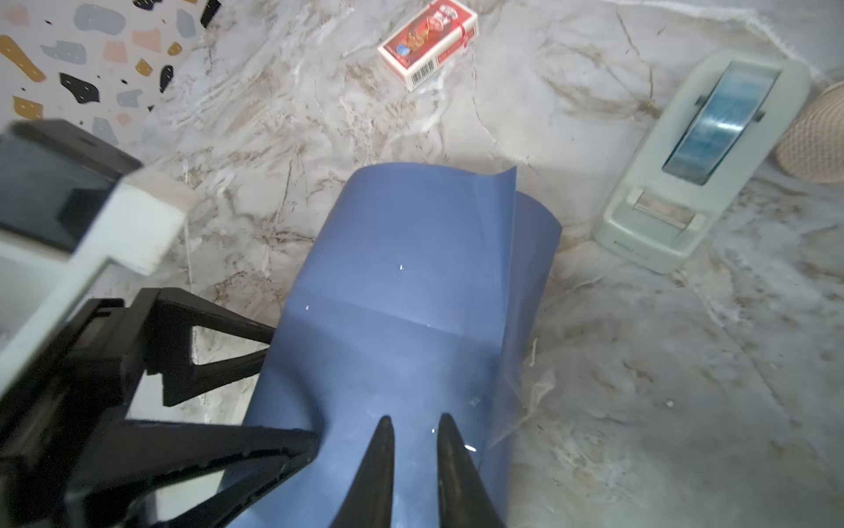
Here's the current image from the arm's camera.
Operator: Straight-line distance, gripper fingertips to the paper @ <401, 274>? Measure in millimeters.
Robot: 71 mm, roughly.
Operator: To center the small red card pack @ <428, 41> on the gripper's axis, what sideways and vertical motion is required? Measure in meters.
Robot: Go 0.017 m right and 0.138 m up.
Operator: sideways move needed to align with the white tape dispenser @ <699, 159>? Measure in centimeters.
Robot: 15.8 cm right or so.
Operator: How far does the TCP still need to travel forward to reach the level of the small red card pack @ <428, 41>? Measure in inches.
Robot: Roughly 11.4 in ahead of the tips.
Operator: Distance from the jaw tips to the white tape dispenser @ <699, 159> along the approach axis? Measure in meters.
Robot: About 0.105 m along the axis.
